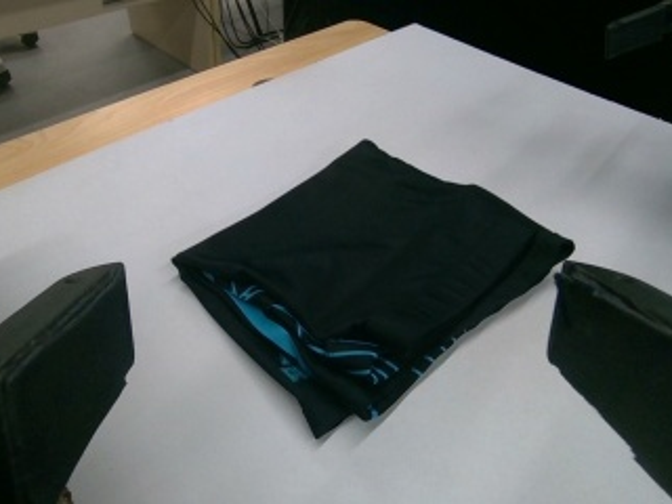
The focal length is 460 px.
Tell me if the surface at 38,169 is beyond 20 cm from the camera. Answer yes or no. Yes.
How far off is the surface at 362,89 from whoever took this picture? I'd estimate 49.7 cm.
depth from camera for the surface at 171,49 175.5 cm, roughly.
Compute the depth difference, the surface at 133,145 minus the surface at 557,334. The gap is 29.4 cm.
